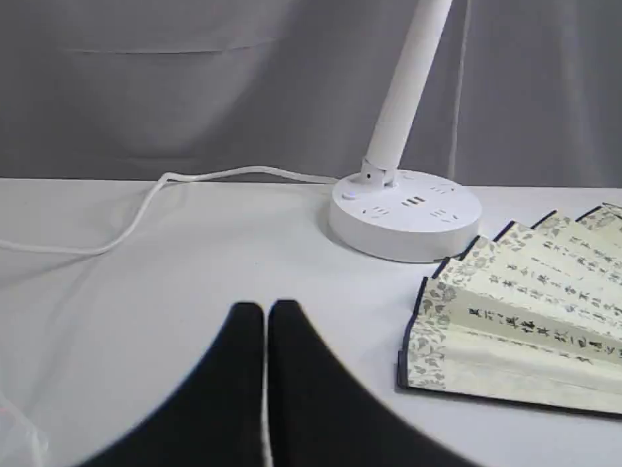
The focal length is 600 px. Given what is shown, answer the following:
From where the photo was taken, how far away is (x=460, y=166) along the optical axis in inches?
56.80

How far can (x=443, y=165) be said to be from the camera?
1.434 m

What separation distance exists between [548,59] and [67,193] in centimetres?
111.6

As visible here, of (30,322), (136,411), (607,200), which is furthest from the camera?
(607,200)

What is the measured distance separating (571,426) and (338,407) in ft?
1.196

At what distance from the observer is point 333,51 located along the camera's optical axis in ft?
4.444

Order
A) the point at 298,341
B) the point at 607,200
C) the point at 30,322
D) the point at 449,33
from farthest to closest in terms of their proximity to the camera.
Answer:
the point at 449,33 > the point at 607,200 > the point at 30,322 > the point at 298,341

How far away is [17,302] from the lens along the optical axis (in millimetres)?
469

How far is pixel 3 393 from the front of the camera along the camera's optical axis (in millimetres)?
382

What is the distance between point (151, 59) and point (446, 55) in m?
0.669

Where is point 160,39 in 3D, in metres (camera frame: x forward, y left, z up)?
(1.341, 0.346, 0.446)

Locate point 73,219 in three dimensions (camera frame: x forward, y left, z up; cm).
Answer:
(59.3, 24.0, 1.3)

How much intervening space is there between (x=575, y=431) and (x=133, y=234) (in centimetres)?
39.6

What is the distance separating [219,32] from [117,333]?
3.424 feet

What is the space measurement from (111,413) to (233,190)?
0.340 metres

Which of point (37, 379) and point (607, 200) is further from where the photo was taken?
point (607, 200)

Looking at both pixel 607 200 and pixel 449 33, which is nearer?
pixel 607 200

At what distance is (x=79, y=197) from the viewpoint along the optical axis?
25.21 inches

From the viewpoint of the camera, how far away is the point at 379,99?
1.394 metres

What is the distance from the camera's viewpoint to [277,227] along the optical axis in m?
0.601

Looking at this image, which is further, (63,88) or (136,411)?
(63,88)

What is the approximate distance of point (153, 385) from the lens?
1.310 feet

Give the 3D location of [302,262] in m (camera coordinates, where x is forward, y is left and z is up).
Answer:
(0.545, 0.008, -0.026)
